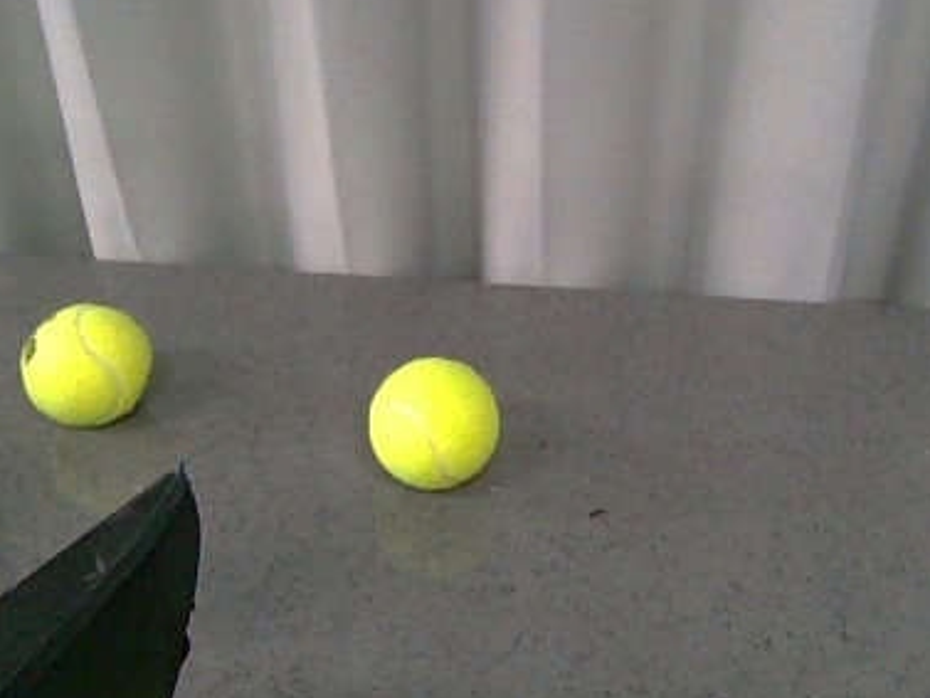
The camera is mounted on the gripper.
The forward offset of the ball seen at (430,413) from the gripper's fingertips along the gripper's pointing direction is 32.2 cm.
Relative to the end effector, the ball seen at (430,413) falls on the left.
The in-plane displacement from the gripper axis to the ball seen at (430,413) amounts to 5.0 cm to the left and 23.3 cm down.
